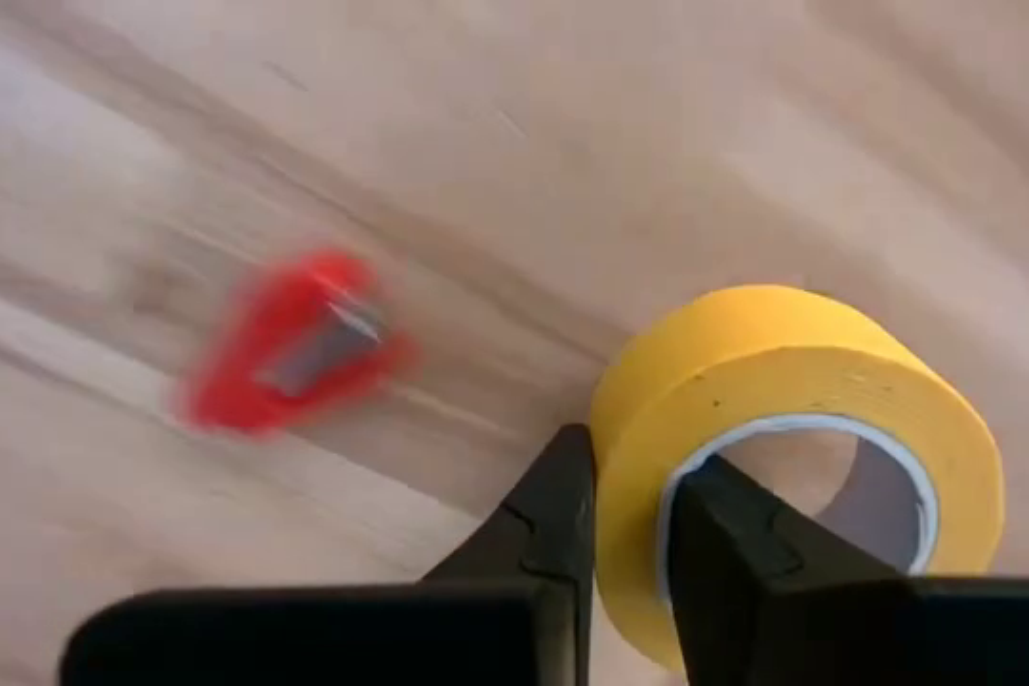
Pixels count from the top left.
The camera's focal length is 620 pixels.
If the image were cropped to keep only x < width / 2, would the yellow roll be cut out?
Answer:
Yes
Would it be wrong to say the yellow roll is in the right half of the picture?
Answer:
No
